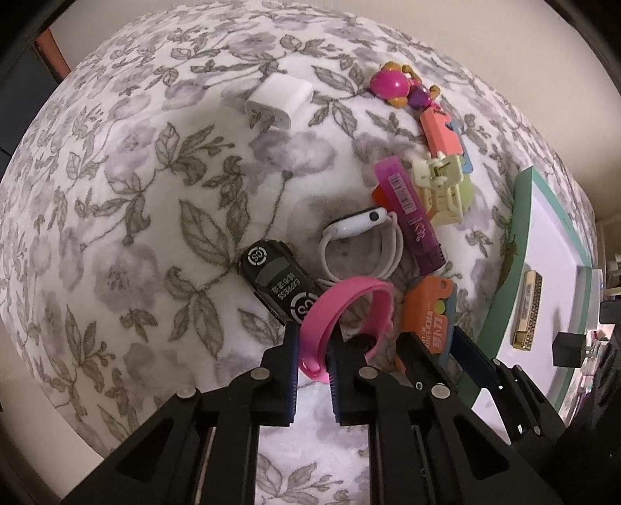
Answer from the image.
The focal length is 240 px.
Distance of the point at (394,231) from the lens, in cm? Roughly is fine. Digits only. 15
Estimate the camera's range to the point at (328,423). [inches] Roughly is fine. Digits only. 6
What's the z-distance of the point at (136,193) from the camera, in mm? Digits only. 153
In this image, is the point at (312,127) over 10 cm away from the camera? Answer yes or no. yes
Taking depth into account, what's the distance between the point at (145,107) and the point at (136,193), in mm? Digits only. 112
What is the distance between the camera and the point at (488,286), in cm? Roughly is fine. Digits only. 17
